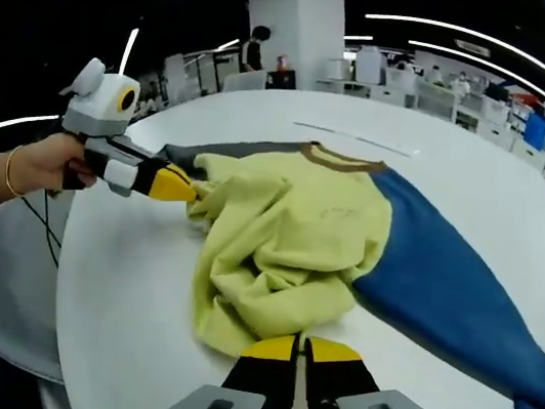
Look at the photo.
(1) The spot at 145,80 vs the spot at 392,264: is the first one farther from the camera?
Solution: yes
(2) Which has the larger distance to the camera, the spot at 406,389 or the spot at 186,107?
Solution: The farther one is the spot at 186,107.
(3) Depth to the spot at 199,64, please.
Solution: Roughly 4759 millimeters.
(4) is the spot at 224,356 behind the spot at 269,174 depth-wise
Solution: no
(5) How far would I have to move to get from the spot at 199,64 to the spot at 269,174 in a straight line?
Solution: About 6300 millimeters.
